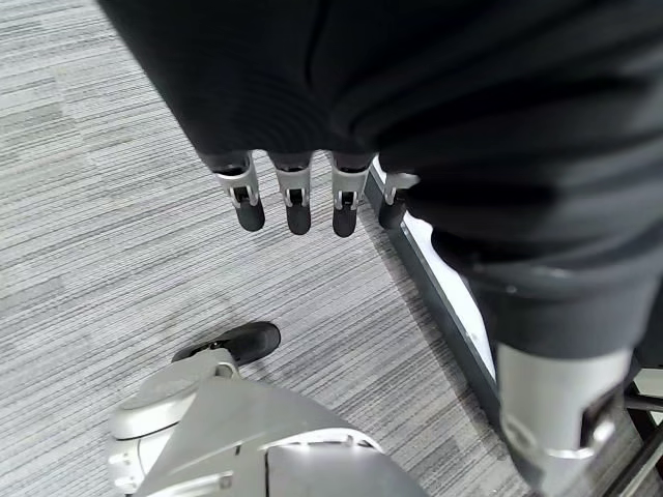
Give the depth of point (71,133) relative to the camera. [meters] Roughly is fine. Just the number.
0.59
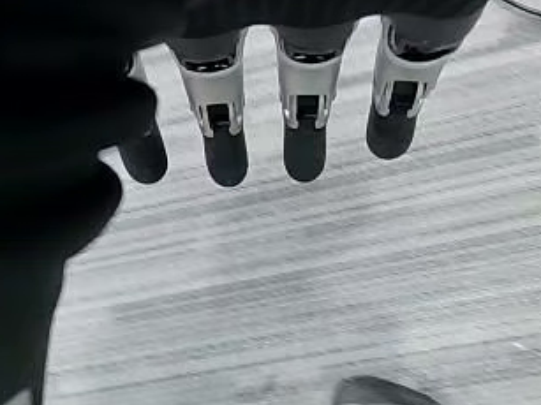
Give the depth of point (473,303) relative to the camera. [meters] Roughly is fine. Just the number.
0.61
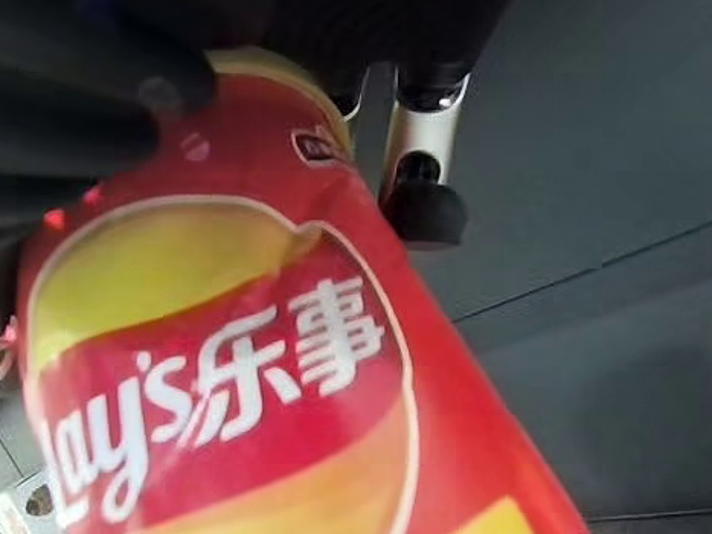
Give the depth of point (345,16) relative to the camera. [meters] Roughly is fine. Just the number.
0.08
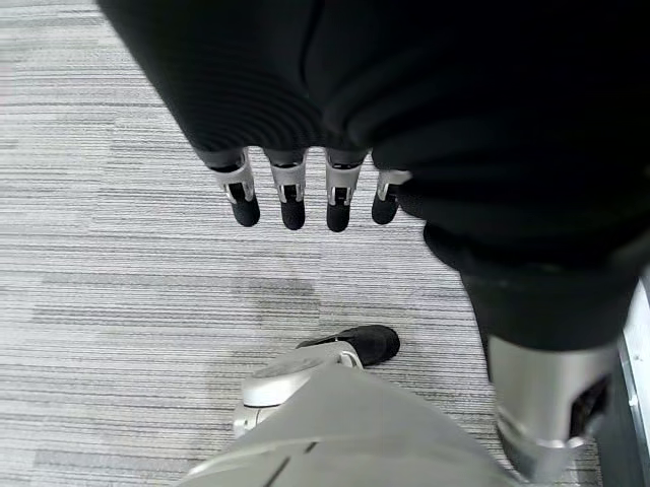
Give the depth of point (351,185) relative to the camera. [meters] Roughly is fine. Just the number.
0.15
